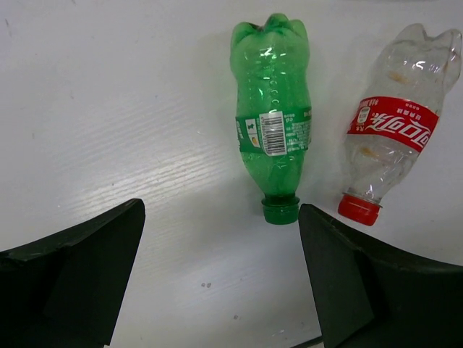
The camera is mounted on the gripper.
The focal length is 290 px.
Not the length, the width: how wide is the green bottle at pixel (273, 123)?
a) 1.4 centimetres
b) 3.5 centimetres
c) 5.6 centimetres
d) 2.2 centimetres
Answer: c
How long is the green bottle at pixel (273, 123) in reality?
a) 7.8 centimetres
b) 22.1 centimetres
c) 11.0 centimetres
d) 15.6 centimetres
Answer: d
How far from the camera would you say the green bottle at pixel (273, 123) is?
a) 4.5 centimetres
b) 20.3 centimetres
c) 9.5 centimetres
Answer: b
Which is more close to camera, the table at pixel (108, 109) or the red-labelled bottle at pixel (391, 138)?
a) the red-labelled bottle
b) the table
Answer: a
